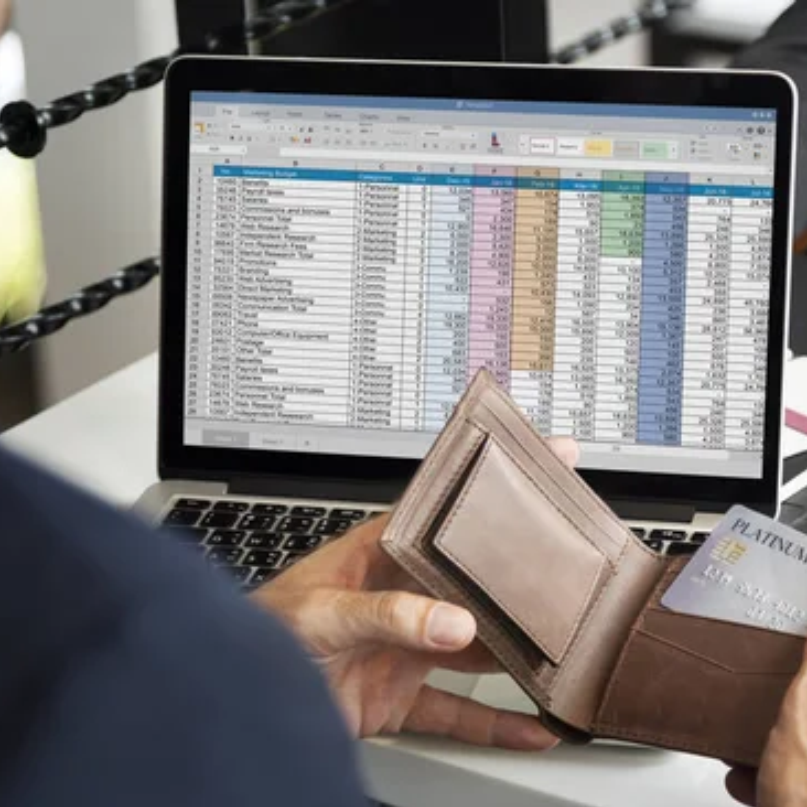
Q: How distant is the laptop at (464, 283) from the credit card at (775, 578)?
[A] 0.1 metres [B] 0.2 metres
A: [B] 0.2 metres
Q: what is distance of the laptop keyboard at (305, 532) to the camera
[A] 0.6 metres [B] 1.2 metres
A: [B] 1.2 metres
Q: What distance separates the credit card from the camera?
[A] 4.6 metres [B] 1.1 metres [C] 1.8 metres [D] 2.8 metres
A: [B] 1.1 metres
